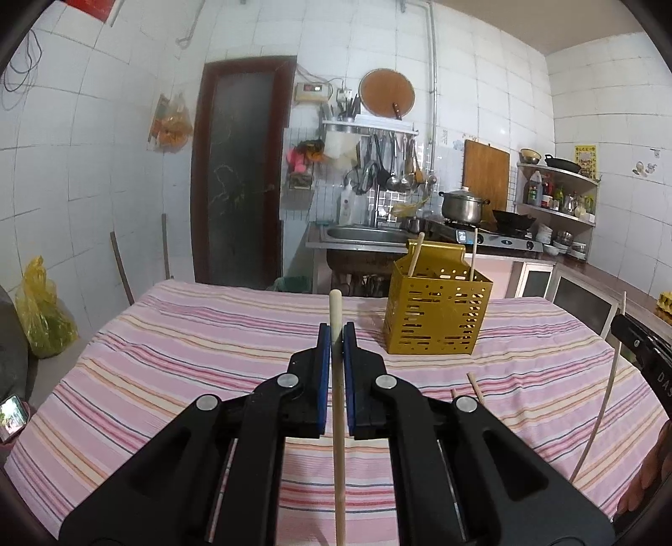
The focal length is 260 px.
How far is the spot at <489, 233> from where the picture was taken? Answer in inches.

48.8 inches.

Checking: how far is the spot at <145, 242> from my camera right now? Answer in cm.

133.3 centimetres.

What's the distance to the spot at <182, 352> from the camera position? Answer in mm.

315 millimetres.

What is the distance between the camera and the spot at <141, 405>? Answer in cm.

20.5 centimetres.

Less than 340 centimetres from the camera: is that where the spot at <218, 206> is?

Yes.

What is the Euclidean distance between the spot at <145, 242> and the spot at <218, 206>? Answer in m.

0.555 metres.

